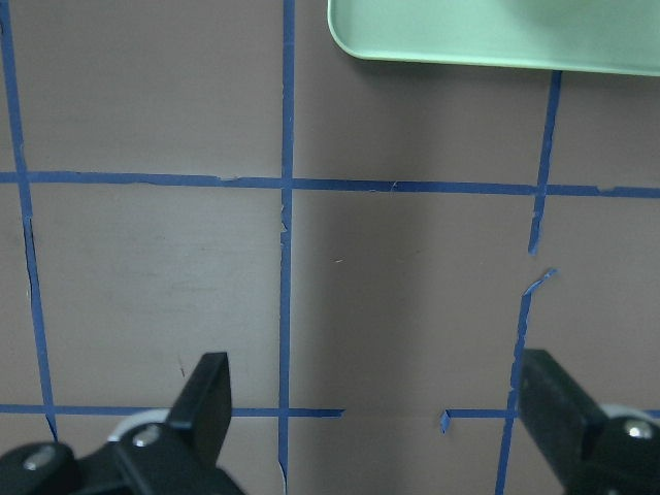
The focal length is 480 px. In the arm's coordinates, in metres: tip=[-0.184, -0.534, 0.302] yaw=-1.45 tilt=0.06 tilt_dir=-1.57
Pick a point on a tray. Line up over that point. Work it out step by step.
Tray: at (567, 35)
Where the gripper would land: (340, 219)
Gap right in the picture ≈ 0.203 m
Gap up in the picture ≈ 0.160 m
Picture right, in the arm's axes = (cos(yaw), sin(yaw)) = (cos(-1.45), sin(-1.45)) = (0.121, -0.993)
Picture up, in the arm's axes = (-sin(yaw), cos(yaw)) = (0.993, 0.121)
Move = gap right × picture right + gap up × picture up = 0.203 × (0.121, -0.993) + 0.160 × (0.993, 0.121) = (0.183, -0.182) m
Goal = tip + move = (-0.184, -0.534) + (0.183, -0.182) = (-0.001, -0.716) m
Length of the move = √(0.183² + (-0.182)²) = 0.258 m
Lined up to begin with (within 0.02 m)? 0.258 ≥ 0.02, so no
